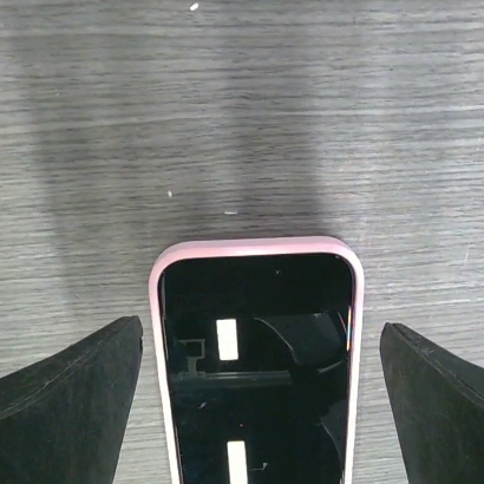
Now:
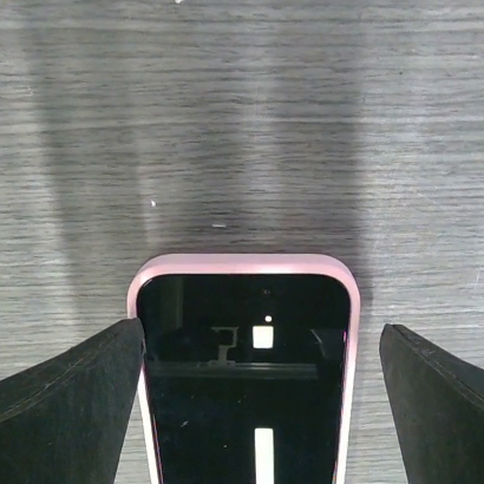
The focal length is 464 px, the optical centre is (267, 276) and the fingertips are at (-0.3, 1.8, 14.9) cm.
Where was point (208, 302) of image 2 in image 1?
[223, 285]
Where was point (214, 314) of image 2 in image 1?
[229, 296]
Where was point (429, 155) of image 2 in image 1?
[418, 142]
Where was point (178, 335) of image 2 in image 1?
[195, 319]
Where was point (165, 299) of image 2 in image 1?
[184, 283]
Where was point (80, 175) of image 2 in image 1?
[102, 169]
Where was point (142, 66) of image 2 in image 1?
[160, 67]
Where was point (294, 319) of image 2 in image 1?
[303, 297]
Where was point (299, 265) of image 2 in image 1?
[306, 245]
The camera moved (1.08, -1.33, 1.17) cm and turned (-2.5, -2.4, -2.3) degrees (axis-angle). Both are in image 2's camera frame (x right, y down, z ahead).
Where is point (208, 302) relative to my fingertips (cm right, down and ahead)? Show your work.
Match in image 1: (223, 285)
Lens distortion: small
Corrected for the turn = (223, 285) rotated by (2.5, 2.4, 2.3) degrees = (243, 263)
Shift in y = 263 - 302 = -39 px
Pixels from centre = 263 - 276 = -13 px
Depth = (focal length * move down - pixels from centre * move ahead) / shift = (464 * (-1.33) - (-13) * 1.17) / (-39) = (-617.12 - (-15.21)) / (-39) = -601.91 / (-39) = 15.4 cm
Right of the camera = (x - centre x) * depth / focal length = (208 - 267) * 15.4 / 464 = -2.0 cm
Down from the camera = (y - centre y) * depth / focal length = (302 - 276) * 15.4 / 464 = 0.9 cm
Offset = (right, down, depth) - fingertips = (-2.0, 0.9, 15.4) - (-0.3, 1.8, 14.9) = (-1.7, -0.9, 0.5) cm
Between the fingers? maybe
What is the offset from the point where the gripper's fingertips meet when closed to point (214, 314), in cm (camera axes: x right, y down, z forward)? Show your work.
Match in image 1: (229, 296)
Lens distortion: small
Corrected for the turn = (229, 296) rotated by (2.5, 2.4, 2.3) degrees = (248, 275)
Shift in y = 275 - 314 = -39 px
Pixels from centre = 275 - 276 = -1 px
Depth = (focal length * move down - pixels from centre * move ahead) / shift = (464 * (-1.33) - (-1) * 1.17) / (-39) = (-617.12 - (-1.17)) / (-39) = -615.95 / (-39) = 15.8 cm
Right of the camera = (x - centre x) * depth / focal length = (214 - 267) * 15.8 / 464 = -1.8 cm
Down from the camera = (y - centre y) * depth / focal length = (314 - 276) * 15.8 / 464 = 1.3 cm
Offset = (right, down, depth) - fingertips = (-1.8, 1.3, 15.8) - (-0.3, 1.8, 14.9) = (-1.5, -0.5, 0.9) cm
Between the fingers? maybe
